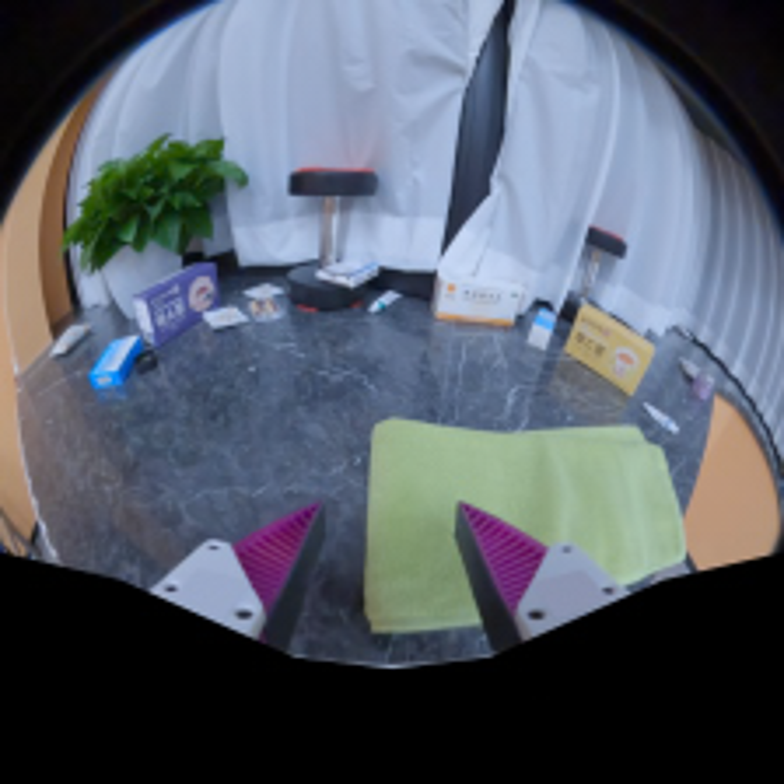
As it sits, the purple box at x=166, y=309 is 0.09 metres tall.
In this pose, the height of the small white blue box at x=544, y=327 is 0.04 metres.
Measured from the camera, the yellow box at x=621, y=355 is 0.44 metres away.
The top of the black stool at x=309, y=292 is 0.25 metres above the work surface.
